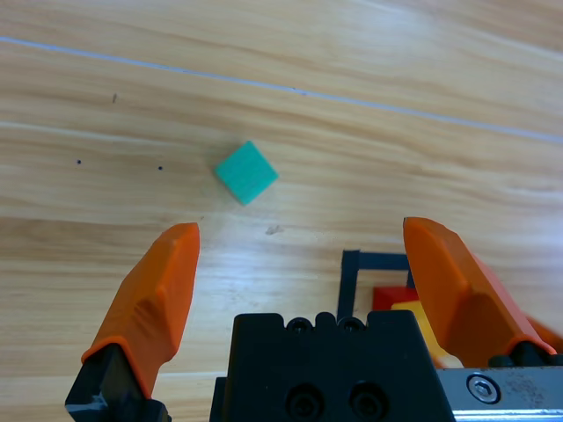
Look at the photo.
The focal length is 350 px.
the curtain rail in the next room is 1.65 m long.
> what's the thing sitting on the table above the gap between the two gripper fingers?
a small teal block
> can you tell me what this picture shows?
a gripper with two orange fingers is over a light wooden table with a small teal block, and some red and yellow items sit by a black tape outline at the lower right.
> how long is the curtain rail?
1.65 m
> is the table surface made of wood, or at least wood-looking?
yes, it has a light wood grain.
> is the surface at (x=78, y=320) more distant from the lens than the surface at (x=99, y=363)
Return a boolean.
true
